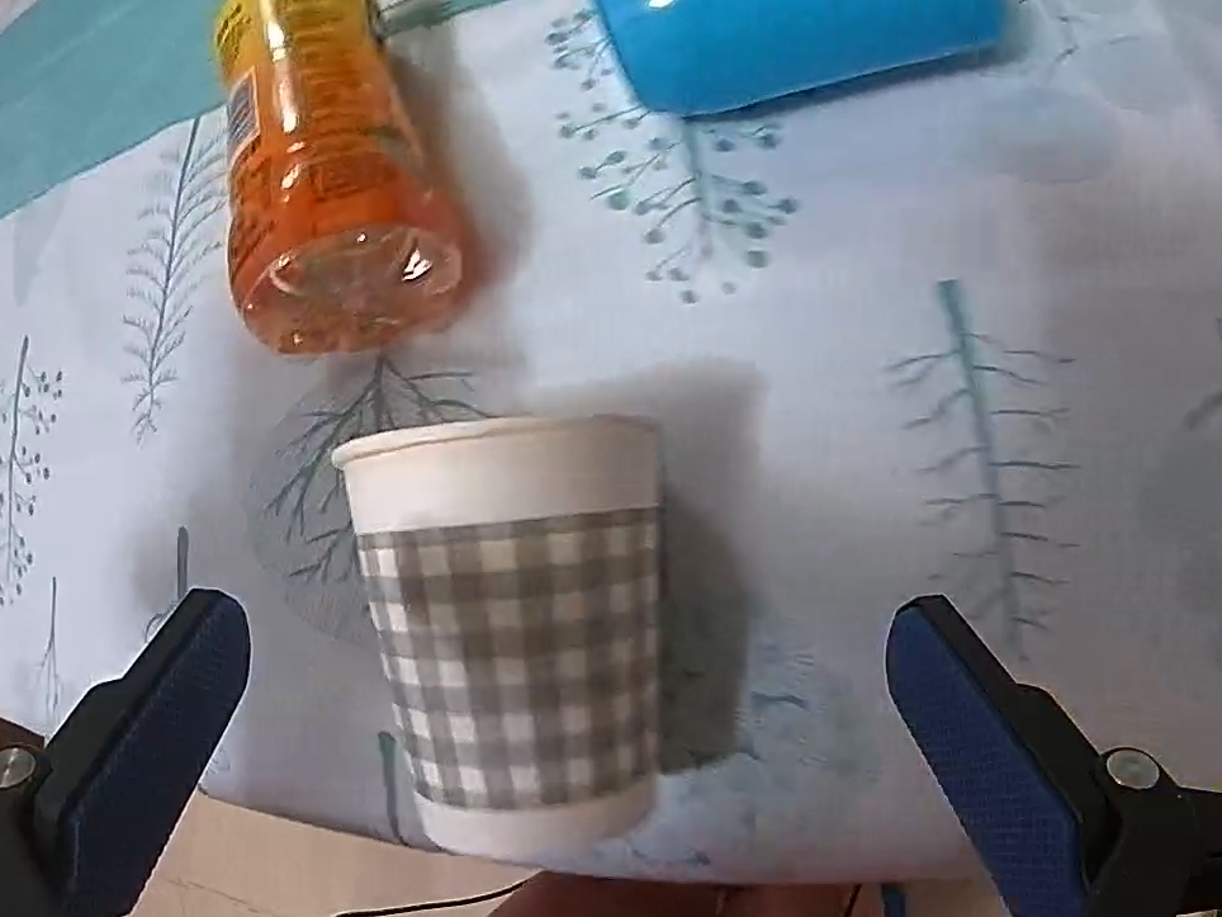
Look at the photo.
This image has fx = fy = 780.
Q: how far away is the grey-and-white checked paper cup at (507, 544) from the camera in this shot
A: around 5.6 in
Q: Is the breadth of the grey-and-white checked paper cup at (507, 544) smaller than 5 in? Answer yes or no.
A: yes
